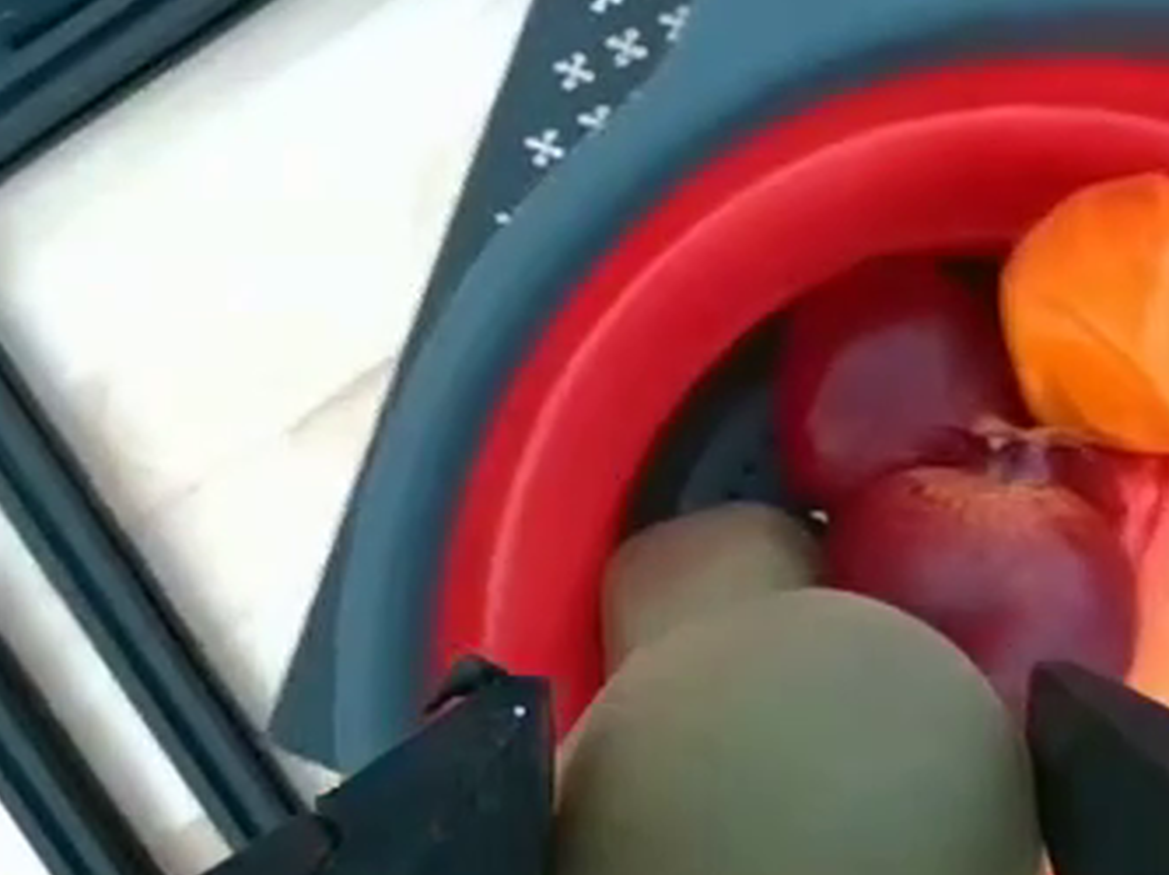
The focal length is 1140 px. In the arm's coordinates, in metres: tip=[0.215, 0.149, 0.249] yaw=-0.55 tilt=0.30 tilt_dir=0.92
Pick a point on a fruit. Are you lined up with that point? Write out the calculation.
Fruit: at (1062, 530)
Going straight down, the gripper lands at: (789, 703)
Offset right in the image ≈ 0.043 m
Offset up in the image ≈ 0.014 m
Image right, in the arm's axes = (cos(yaw), sin(yaw)) = (cos(-0.55), sin(-0.55)) = (0.853, -0.523)
Image up, in the arm's axes = (-sin(yaw), cos(yaw)) = (0.523, 0.853)
Move = offset right · image right + offset up · image up = 0.043 · (0.853, -0.523) + 0.014 · (0.523, 0.853) = (0.044, -0.011) m
Target = tip + move = (0.215, 0.149) + (0.044, -0.011) = (0.259, 0.138) m
Length of the move = √(0.044² + (-0.011)²) = 0.045 m
Lined up (within 0.02 m)? 0.045 ≥ 0.02, so no
